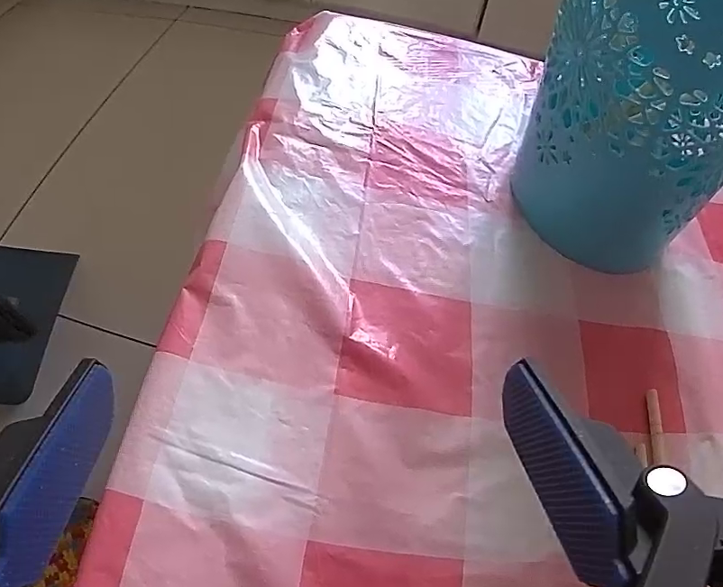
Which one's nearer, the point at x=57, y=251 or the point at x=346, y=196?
the point at x=346, y=196

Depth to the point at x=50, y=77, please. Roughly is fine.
about 37 inches

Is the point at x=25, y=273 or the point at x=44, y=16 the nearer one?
the point at x=25, y=273

